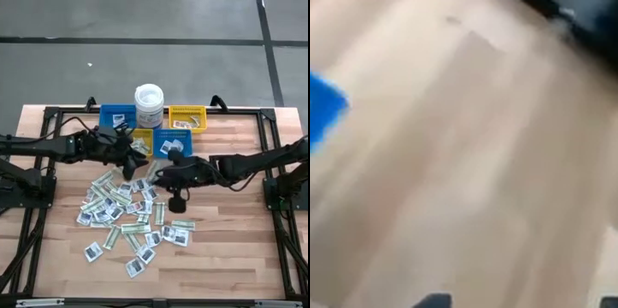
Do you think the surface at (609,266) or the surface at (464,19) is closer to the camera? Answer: The surface at (609,266)
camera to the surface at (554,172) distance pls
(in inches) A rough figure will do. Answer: 18 inches
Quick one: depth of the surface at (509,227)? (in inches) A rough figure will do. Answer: 15 inches
